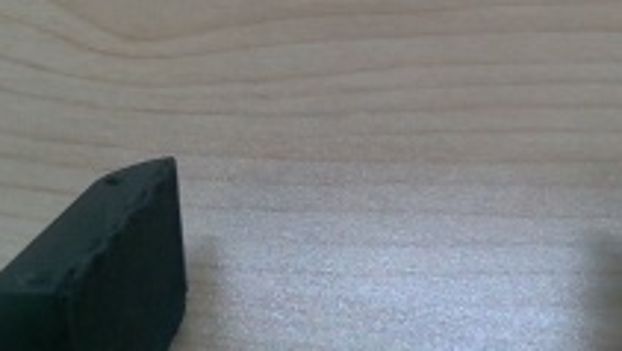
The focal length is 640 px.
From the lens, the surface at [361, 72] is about 0.126 m away.
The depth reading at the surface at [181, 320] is 0.104 m.
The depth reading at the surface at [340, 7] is 0.134 m.
